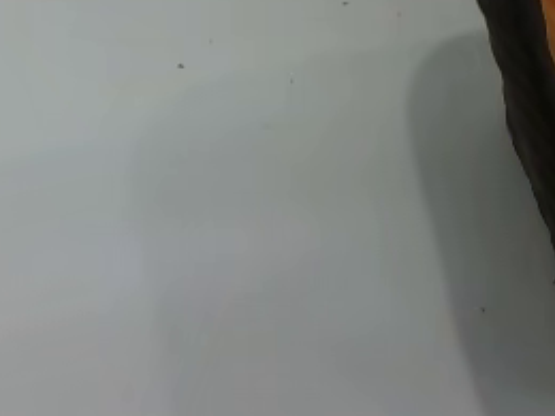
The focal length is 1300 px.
Question: Find the distance between pixel (135, 54) and the camera.
Answer: about 50 cm

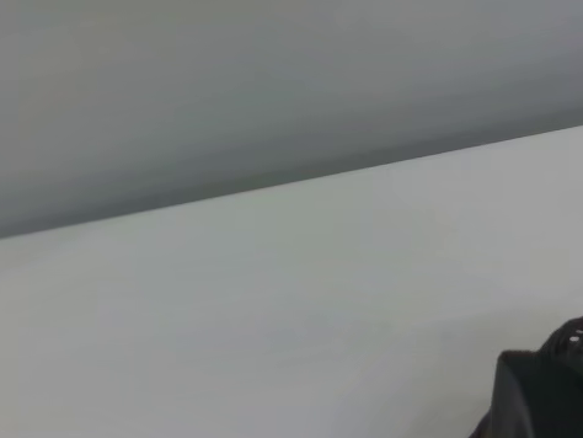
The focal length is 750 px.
Question: Find the distance between pixel (142, 60) and the camera.
Answer: about 61 cm

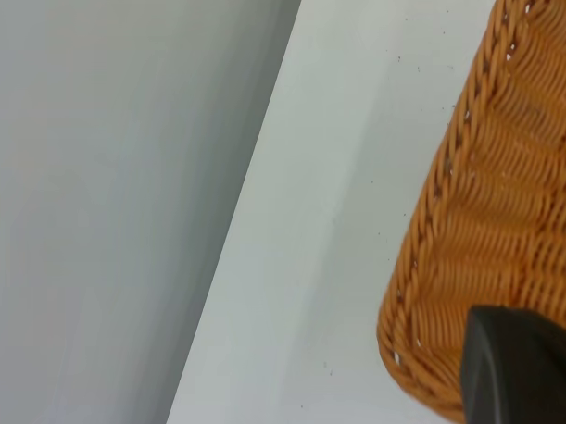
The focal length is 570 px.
Question: Find the distance between pixel (100, 378) and the camera.
Answer: about 63 cm

